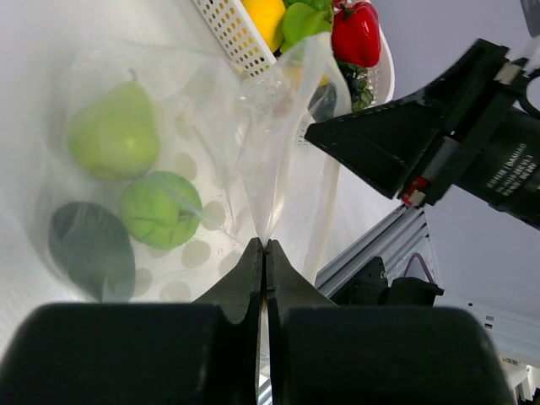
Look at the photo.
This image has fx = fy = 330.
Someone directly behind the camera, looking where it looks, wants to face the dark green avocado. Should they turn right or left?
left

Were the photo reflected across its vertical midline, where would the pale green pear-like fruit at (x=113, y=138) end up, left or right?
right

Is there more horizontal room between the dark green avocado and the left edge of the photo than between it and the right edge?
no

